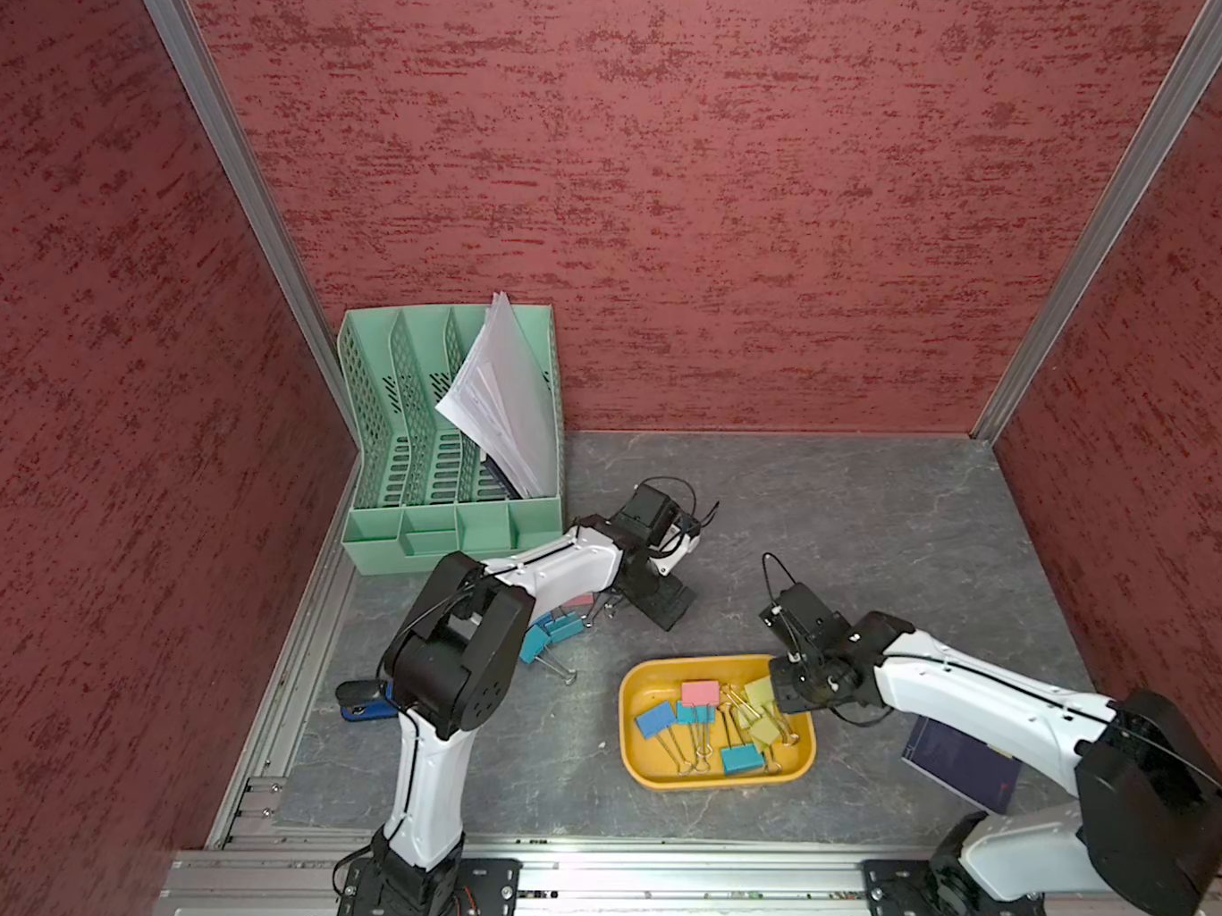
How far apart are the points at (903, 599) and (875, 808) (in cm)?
32.4
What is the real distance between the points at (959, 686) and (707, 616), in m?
0.484
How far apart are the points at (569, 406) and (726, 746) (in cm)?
66.6
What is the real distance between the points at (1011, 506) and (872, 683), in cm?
70.7
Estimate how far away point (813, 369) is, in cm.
115.3
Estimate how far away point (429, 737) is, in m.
0.558
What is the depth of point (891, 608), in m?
1.005
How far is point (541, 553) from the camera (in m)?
0.627
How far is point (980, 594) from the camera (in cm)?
102.3
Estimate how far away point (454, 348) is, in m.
1.049
